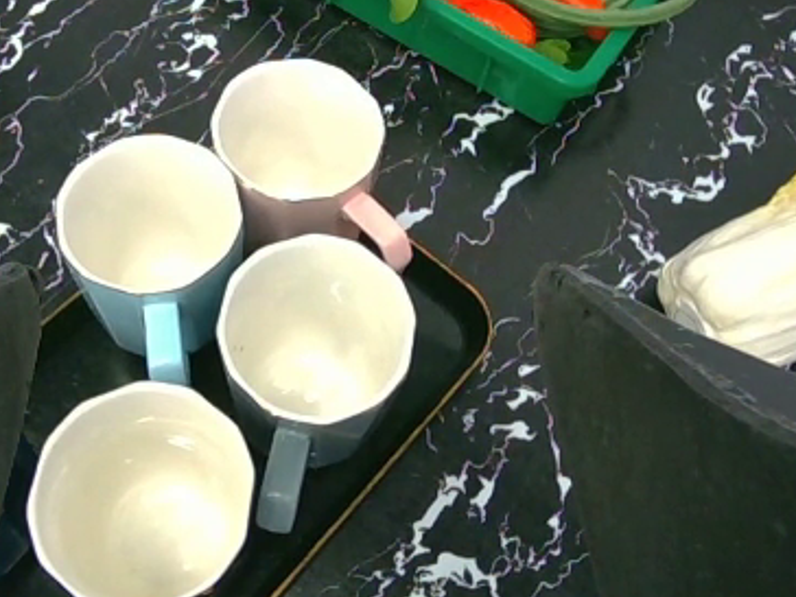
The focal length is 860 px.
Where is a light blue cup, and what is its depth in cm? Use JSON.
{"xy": [147, 208], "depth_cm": 40.4}
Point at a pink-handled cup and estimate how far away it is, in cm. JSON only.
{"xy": [298, 127], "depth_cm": 44.3}
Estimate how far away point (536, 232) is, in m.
0.52
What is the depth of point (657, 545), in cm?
10.0
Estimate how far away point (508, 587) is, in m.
0.41
